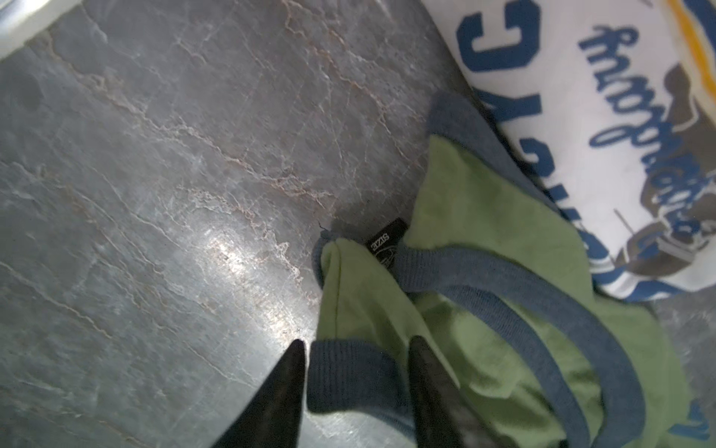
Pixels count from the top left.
Is point (604, 64) at a shallower depth than point (74, 97)? (yes/no) -> yes
What distance separates point (536, 120) from the camera? -> 9.8 cm.
what depth is point (431, 406) at -> Close to 6.5 cm.
From where the camera is, is point (611, 106) the more distant one compared to point (288, 291)? (yes/no) -> no
Give me the depth of point (97, 156). -> I'd say 11.2 cm.
Could you tell me how far apart point (74, 97) and point (604, 64) really are? -> About 20.7 cm apart.
